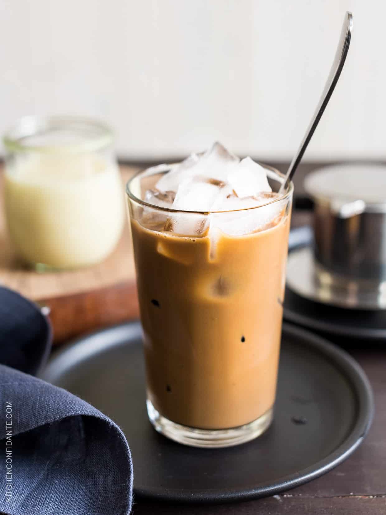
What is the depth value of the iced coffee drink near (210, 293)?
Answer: around 47.3 cm
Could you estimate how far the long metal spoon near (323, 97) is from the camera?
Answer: around 44.6 cm
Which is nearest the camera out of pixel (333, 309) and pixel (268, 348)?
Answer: pixel (268, 348)
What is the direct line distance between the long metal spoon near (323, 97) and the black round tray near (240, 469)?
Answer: around 20.0 cm
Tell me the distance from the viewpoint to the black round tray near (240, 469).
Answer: around 48.7 cm
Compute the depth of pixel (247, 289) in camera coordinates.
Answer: around 47.8 cm
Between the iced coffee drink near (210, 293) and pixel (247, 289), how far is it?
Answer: around 2.0 cm
